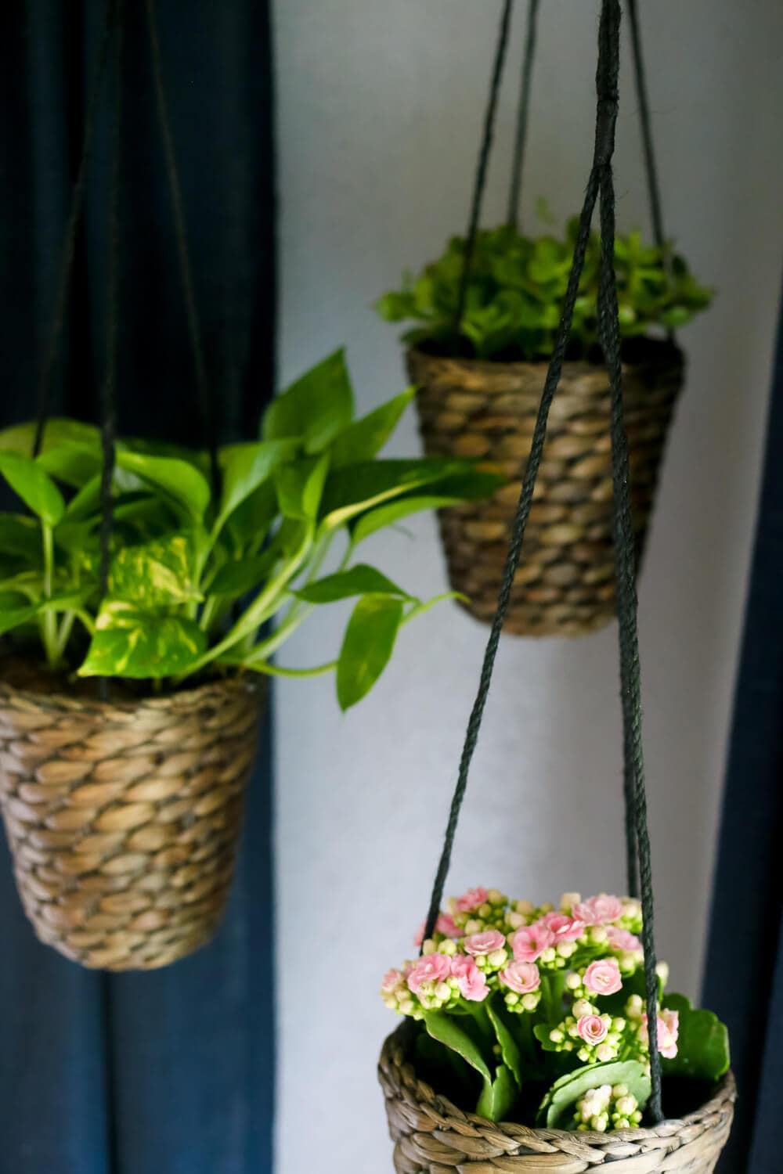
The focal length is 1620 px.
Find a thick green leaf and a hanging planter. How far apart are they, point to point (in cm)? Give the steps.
Thick green leaf: at (382, 485), depth ~ 84.0 cm
Hanging planter: at (562, 481), depth ~ 86.2 cm
Difference across the image ~ 9.6 cm
Depth difference = 86.2 - 84.0 = 2.2 cm
Distance = sqrt(difference across the image**2 + depth difference**2) = sqrt(9.6**2 + 2.2**2) = 9.8 cm
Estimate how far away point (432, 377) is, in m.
0.88
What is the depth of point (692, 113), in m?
1.03
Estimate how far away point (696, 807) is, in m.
1.15
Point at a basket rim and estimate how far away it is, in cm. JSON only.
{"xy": [545, 1132], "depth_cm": 63.7}
